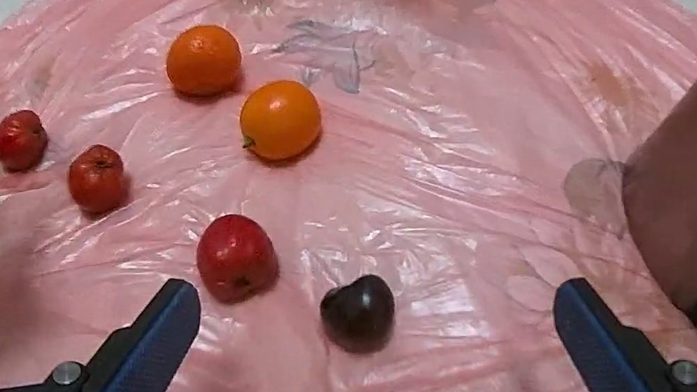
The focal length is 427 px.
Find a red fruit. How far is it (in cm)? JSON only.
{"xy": [237, 258], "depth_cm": 15.2}
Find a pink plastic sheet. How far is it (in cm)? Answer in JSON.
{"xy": [459, 123], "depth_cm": 23.3}
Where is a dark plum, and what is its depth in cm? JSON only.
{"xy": [357, 311], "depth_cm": 14.4}
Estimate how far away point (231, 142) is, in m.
0.216
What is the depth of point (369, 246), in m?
0.177
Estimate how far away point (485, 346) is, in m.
0.150
